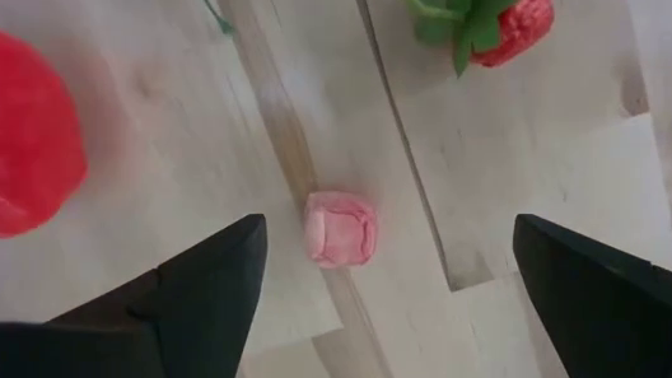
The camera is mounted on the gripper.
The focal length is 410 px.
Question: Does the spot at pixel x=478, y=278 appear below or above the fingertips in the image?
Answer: below

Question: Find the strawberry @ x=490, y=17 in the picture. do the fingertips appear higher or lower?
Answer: lower

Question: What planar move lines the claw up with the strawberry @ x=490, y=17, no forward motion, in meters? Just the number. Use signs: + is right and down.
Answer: [+0.023, -0.053]

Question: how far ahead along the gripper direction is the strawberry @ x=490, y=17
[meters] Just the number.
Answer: 0.020

